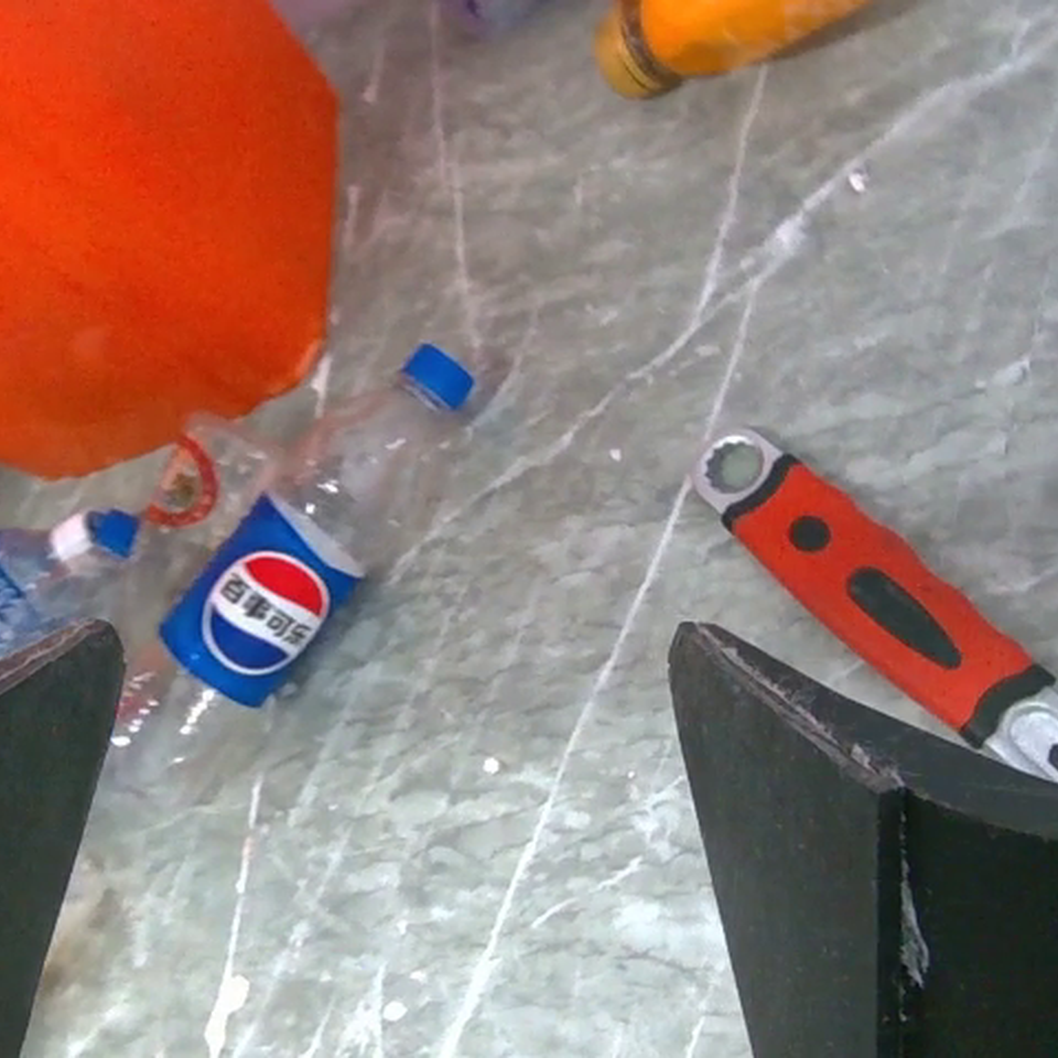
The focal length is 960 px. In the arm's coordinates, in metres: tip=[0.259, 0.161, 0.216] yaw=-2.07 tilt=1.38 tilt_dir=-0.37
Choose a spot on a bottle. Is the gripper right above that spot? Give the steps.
Bottle: at (327, 523)
Spot straight below the gripper: (775, 831)
Offset right in the picture ≈ -0.151 m
Offset up in the picture ≈ 0.131 m
Picture right, in the arm's axes = (cos(yaw), sin(yaw)) = (cos(-2.07), sin(-2.07)) = (-0.479, -0.878)
Picture up, in the arm's axes = (-sin(yaw), cos(yaw)) = (0.878, -0.479)
Move = offset right × picture right + offset up × picture up = -0.151 × (-0.479, -0.878) + 0.131 × (0.878, -0.479) = (0.187, 0.070) m
Target = tip + move = (0.259, 0.161) + (0.187, 0.070) = (0.446, 0.231) m
Length of the move = √(0.187² + 0.070²) = 0.200 m
Lined up (within 0.02 m)? 0.200 ≥ 0.02, so no
